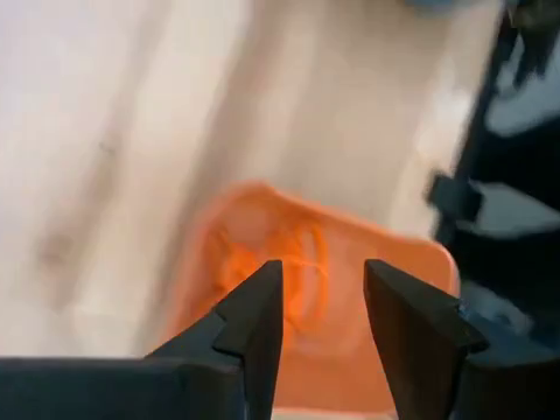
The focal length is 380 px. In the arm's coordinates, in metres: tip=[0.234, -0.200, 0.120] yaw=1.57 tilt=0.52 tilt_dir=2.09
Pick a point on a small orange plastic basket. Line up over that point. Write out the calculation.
Small orange plastic basket: at (258, 226)
Going straight down, the gripper lands at: (212, 229)
Error right in the picture: about 0.029 m
Error up in the picture: about 0.000 m
Picture right, in the arm's axes = (cos(yaw), sin(yaw)) = (cos(1.57), sin(1.57)) = (0.001, 1.000)
Picture up, in the arm's axes = (-sin(yaw), cos(yaw)) = (-1.000, 0.001)
Move = error right * picture right + error up * picture up = 0.029 * (0.001, 1.000) + 0.000 * (-1.000, 0.001) = (0.000, 0.029) m
Goal = tip + move = (0.234, -0.200) + (0.000, 0.029) = (0.234, -0.171) m
Length of the move = sqrt(0.000^2 + 0.029^2) = 0.029 m
Lined up to begin with (within 0.02 m)? 0.029 >= 0.02, so no
